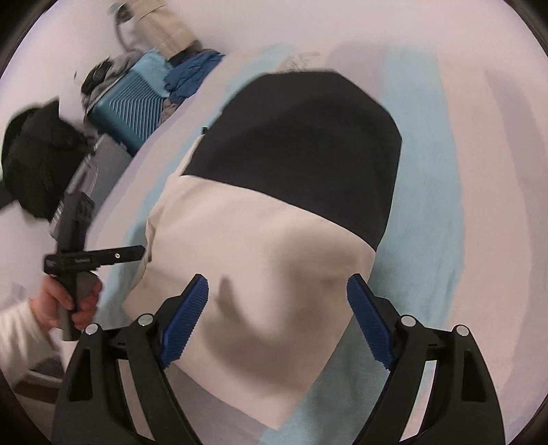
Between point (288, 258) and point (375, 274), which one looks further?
point (375, 274)

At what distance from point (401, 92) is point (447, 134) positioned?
0.446 feet

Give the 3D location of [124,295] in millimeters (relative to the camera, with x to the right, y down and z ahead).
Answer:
(-293, 139, 307)

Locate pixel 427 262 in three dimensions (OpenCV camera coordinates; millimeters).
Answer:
(169, 43, 188)

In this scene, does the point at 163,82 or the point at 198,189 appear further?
the point at 163,82

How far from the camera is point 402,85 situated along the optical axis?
31.7 cm

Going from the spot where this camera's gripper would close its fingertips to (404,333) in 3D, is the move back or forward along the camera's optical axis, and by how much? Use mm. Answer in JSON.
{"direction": "back", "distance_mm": 70}

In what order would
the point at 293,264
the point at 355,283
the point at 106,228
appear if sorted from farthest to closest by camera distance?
the point at 106,228
the point at 293,264
the point at 355,283

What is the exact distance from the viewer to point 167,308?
0.074m

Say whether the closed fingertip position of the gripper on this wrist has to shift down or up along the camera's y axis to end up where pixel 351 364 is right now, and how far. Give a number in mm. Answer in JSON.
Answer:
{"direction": "down", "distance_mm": 106}

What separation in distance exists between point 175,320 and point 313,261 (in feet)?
0.306

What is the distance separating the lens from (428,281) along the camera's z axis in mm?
179

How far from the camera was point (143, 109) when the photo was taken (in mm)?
558

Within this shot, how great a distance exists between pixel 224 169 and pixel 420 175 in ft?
0.823

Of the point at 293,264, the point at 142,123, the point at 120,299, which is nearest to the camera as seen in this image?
the point at 293,264

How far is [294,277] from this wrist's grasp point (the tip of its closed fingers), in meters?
0.012

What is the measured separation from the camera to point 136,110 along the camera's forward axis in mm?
535

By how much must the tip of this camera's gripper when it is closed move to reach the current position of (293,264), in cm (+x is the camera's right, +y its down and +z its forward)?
(1.0, -1.0, 0.7)

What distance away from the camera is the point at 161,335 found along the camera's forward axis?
0.060 m

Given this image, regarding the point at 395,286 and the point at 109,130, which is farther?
the point at 109,130

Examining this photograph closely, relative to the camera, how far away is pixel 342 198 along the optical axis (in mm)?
145

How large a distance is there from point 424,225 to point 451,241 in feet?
0.141

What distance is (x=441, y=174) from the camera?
0.737 ft

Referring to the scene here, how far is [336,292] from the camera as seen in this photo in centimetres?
13.5

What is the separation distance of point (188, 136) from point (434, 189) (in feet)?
1.759

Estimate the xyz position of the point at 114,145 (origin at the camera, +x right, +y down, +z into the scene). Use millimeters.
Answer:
(-561, -271, 526)

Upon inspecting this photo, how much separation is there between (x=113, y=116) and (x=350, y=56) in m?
0.753
